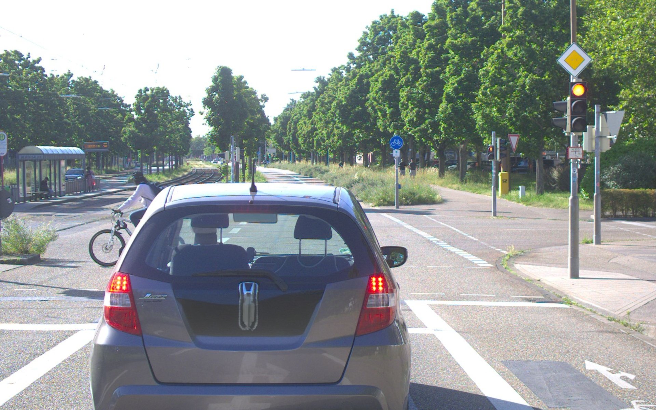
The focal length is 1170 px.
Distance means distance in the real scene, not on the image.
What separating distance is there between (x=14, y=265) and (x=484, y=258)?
9.40 m

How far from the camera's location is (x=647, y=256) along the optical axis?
2360 cm

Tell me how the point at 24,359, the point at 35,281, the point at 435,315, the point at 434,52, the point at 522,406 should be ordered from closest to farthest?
the point at 522,406, the point at 24,359, the point at 435,315, the point at 35,281, the point at 434,52

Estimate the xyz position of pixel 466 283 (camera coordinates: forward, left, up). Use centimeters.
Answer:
(1860, -223, -130)

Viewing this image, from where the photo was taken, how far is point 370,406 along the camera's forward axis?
18.8 feet

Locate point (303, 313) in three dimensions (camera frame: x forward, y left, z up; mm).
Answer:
(5728, 110, -548)

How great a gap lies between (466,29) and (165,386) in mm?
62992

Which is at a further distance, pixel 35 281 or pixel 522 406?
pixel 35 281

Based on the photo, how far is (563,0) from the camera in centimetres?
5460

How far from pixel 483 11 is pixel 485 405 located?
6078cm

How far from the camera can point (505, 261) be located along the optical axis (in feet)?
76.0

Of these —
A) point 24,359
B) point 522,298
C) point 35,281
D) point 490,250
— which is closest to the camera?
point 24,359

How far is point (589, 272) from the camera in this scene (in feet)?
63.1

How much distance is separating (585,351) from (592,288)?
264 inches

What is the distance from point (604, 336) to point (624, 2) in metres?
50.3

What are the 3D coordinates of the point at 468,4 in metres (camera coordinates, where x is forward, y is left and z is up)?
(77.71, -9.48, 12.97)

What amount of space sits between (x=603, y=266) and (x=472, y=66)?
4655cm

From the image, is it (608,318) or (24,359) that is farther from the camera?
(608,318)

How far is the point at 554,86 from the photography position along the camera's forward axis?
51.7 m

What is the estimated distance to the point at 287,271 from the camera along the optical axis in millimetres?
7051

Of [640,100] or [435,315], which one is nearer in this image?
[435,315]

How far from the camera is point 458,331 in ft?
40.6

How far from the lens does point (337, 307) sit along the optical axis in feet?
18.7
